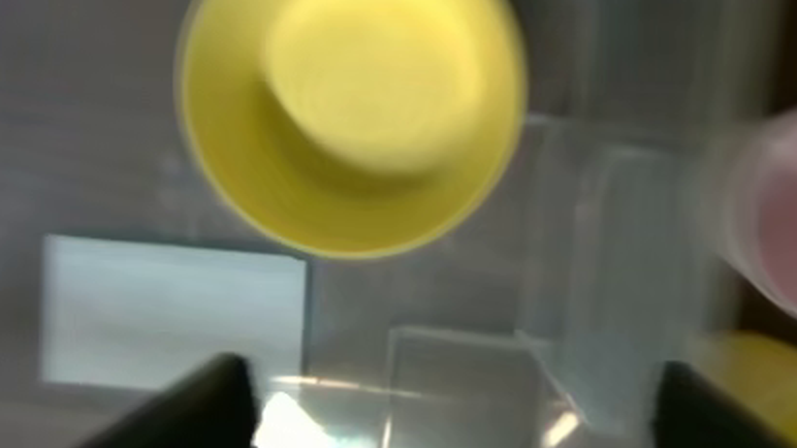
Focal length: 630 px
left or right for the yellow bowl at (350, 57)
left

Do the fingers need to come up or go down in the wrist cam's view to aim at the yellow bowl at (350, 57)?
up

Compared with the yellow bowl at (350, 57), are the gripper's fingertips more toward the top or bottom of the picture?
bottom

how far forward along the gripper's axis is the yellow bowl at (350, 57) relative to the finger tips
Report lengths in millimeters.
168mm

